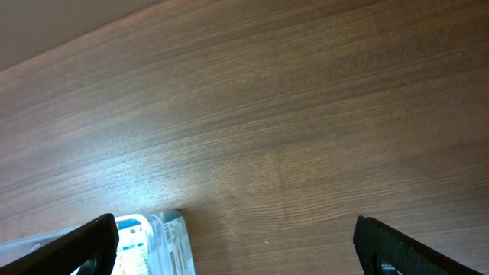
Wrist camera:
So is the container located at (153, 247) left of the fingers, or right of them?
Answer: left
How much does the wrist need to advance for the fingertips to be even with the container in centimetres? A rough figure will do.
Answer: 12
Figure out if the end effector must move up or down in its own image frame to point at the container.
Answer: down
